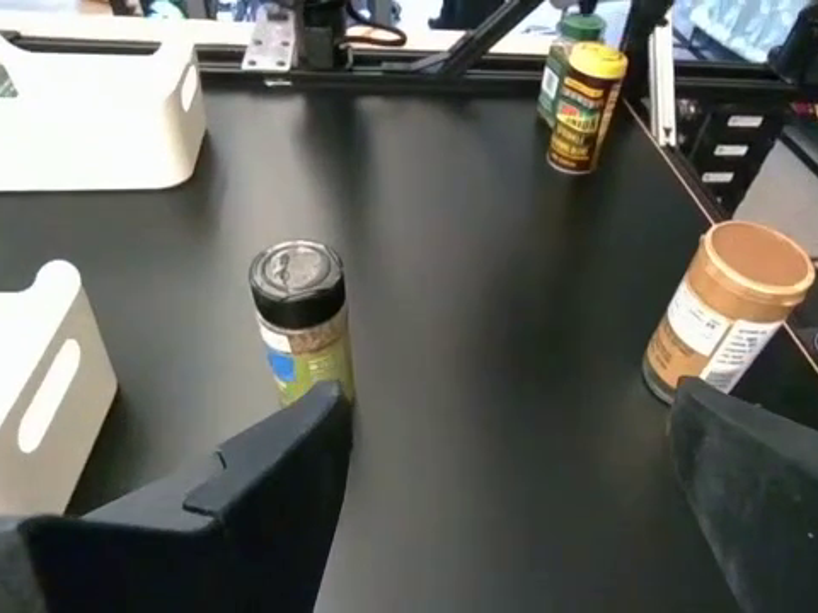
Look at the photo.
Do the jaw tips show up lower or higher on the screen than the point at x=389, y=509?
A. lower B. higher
B

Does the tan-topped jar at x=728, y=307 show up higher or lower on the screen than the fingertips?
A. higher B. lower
A

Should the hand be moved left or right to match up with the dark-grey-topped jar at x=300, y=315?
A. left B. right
A

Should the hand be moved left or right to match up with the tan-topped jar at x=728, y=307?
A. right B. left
A

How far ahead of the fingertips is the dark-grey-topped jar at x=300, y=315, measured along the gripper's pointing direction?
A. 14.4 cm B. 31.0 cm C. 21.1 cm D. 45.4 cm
A

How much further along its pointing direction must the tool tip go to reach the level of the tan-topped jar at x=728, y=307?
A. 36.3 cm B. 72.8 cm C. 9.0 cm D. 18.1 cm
D

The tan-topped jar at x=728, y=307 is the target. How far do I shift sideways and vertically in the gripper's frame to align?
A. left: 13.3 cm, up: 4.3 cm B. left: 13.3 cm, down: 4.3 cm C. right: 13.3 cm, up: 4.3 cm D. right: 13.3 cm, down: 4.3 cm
D

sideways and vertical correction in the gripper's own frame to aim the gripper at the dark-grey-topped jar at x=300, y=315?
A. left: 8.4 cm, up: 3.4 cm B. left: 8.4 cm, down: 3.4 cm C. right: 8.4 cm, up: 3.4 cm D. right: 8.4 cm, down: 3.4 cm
B

